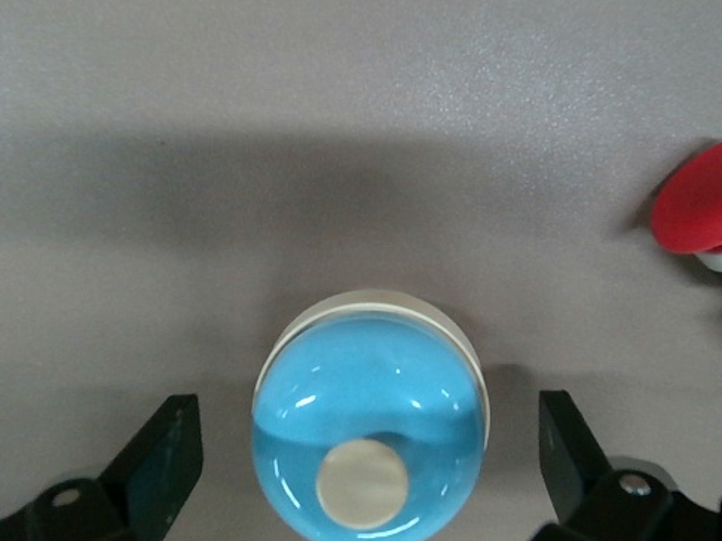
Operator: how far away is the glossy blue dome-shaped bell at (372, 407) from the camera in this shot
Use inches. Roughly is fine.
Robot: 5in
